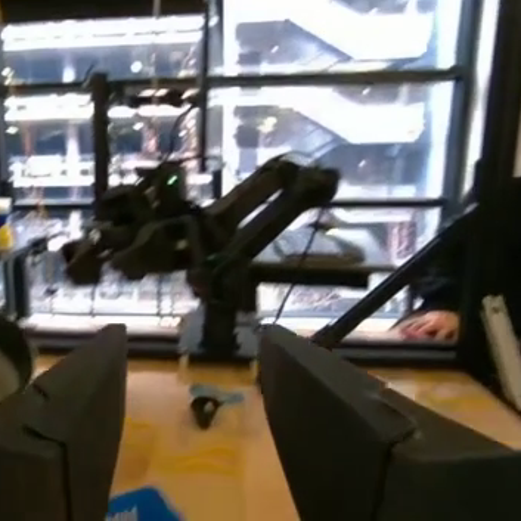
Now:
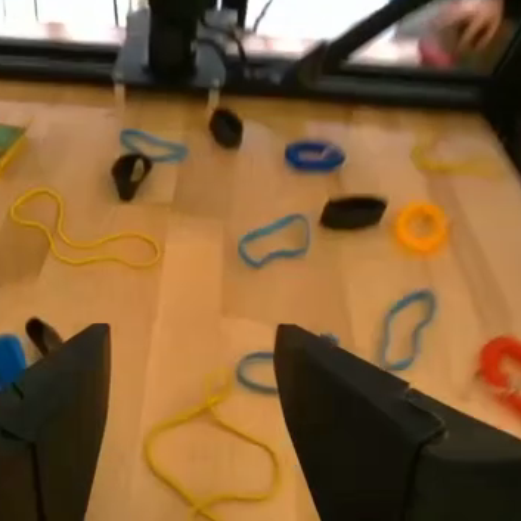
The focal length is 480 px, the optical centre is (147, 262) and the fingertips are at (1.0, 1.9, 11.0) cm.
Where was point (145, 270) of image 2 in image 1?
[230, 473]
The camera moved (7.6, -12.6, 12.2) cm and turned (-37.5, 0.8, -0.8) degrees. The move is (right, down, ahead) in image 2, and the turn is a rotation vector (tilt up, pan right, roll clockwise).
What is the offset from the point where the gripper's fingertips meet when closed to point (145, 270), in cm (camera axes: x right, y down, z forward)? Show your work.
In image 1: (230, 473)
Lens distortion: small
With the camera's turn undone = (230, 473) rotated by (37.5, -0.8, 0.8) degrees = (218, 145)
Parallax in y = 145 − 270 = -125 px
Pixels from centre = 145 − 262 = -117 px
Depth = (focal length × move down − pixels from centre × move ahead) / parallax = (480 × (-12.6) − (-117) × 12.2) / (-125) = (-6048 − (-1427.4)) / (-125) = -4620.6 / (-125) = 37.0 cm
Right of the camera = (x − centre x) × depth / focal length = (145 − 147) × 37.0 / 480 = -0.2 cm
Down from the camera = (y − centre y) × depth / focal length = (270 − 262) × 37.0 / 480 = 0.6 cm
Offset = (right, down, depth) − fingertips = (-0.2, 0.6, 37.0) − (1.0, 1.9, 11.0) = (-1.2, -1.3, 26.0) cm
Between the fingers? no
